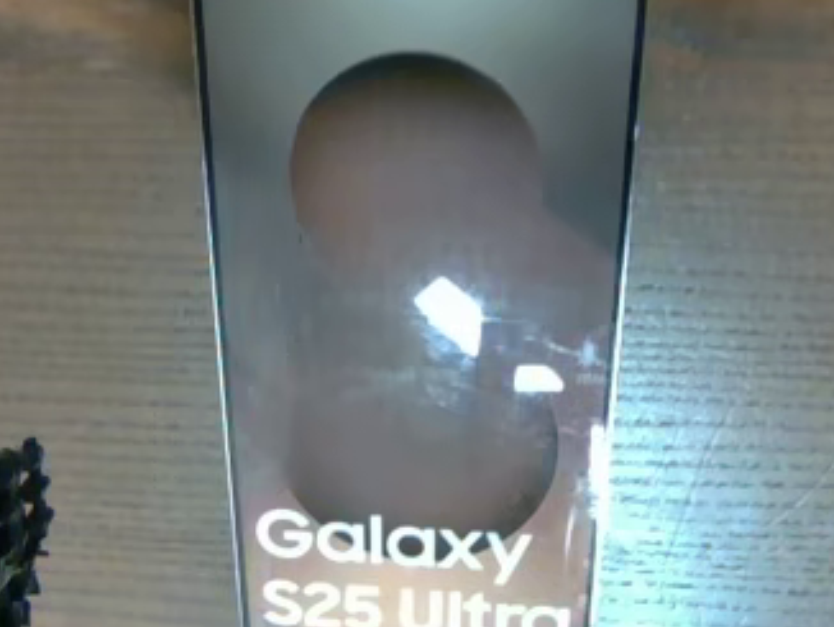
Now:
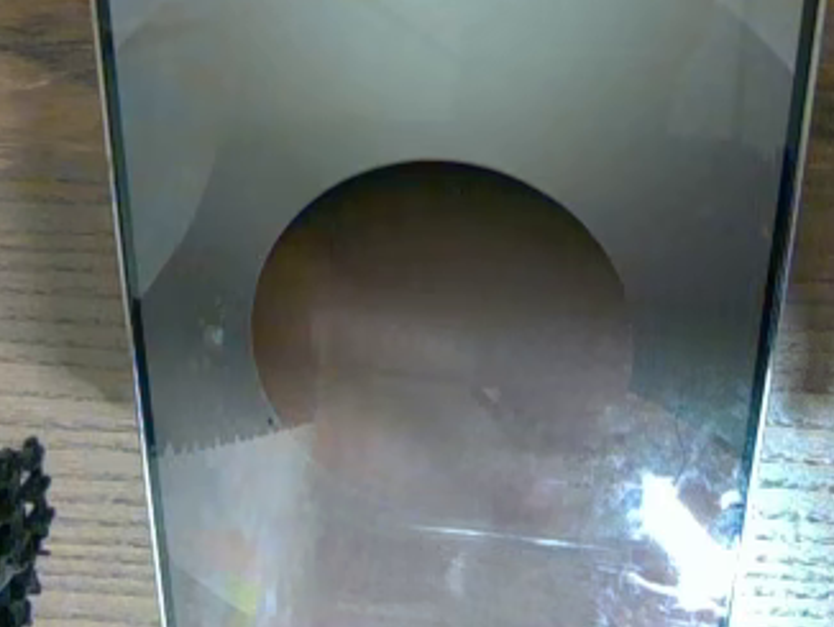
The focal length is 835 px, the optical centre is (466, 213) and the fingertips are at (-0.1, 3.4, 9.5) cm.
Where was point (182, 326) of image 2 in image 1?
[241, 175]
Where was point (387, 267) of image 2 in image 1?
[381, 124]
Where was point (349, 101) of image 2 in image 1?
[353, 14]
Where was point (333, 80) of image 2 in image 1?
[345, 1]
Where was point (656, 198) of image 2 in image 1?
[553, 77]
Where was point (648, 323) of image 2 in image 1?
[551, 160]
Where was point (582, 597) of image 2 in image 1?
[513, 359]
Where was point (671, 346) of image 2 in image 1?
[567, 176]
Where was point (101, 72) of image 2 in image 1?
[191, 4]
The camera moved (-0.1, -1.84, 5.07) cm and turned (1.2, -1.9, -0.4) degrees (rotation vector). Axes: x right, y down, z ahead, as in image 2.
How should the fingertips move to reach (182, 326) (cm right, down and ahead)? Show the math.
Match in image 1: (241, 175)
Lens distortion: small
Without the rotation = (241, 175) rotated by (-1.2, 1.9, 0.4) degrees = (271, 191)
Shift in y = 191 − 326 = -135 px
Pixels from centre = 191 − 213 = -22 px
Depth = (focal length × move down − pixels from centre × move ahead) / shift = (835 × (-1.84) − (-22) × 5.07) / (-135) = (-1536.4 − (-111.54)) / (-135) = -1424.86 / (-135) = 10.6 cm
Right of the camera = (x − centre x) × depth / focal length = (182 − 466) × 10.6 / 835 = -3.6 cm
Down from the camera = (y − centre y) × depth / focal length = (326 − 213) × 10.6 / 835 = 1.4 cm
From the fingertips = (right, down, depth) − fingertips = (-3.6, 1.4, 10.6) − (-0.1, 3.4, 9.5) = (-3.5, -2.0, 1.1) cm
Is that point where the fingertips would close? no
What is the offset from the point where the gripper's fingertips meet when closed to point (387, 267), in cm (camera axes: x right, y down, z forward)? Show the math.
Match in image 1: (381, 124)
Lens distortion: small
Without the rotation = (381, 124) rotated by (-1.2, 1.9, 0.4) degrees = (410, 141)
Shift in y = 141 − 267 = -126 px
Pixels from centre = 141 − 213 = -72 px
Depth = (focal length × move down − pixels from centre × move ahead) / shift = (835 × (-1.84) − (-72) × 5.07) / (-126) = (-1536.4 − (-365.04)) / (-126) = -1171.36 / (-126) = 9.3 cm
Right of the camera = (x − centre x) × depth / focal length = (387 − 466) × 9.3 / 835 = -0.9 cm
Down from the camera = (y − centre y) × depth / focal length = (267 − 213) × 9.3 / 835 = 0.6 cm
From the fingertips = (right, down, depth) − fingertips = (-0.9, 0.6, 9.3) − (-0.1, 3.4, 9.5) = (-0.8, -2.8, -0.2) cm
Is that point where the fingertips would close? no
